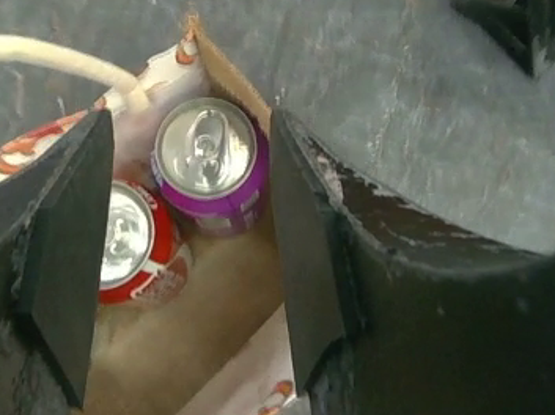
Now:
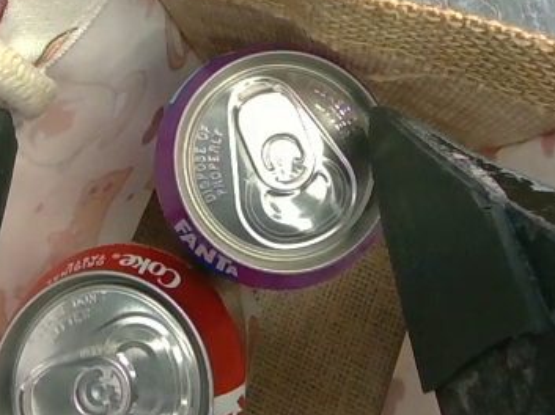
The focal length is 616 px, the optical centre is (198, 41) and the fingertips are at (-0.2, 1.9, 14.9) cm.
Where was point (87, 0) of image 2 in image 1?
[178, 71]
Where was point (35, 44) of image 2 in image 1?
[149, 84]
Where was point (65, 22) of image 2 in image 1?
[165, 78]
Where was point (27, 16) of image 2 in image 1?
[152, 73]
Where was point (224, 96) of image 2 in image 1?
[196, 112]
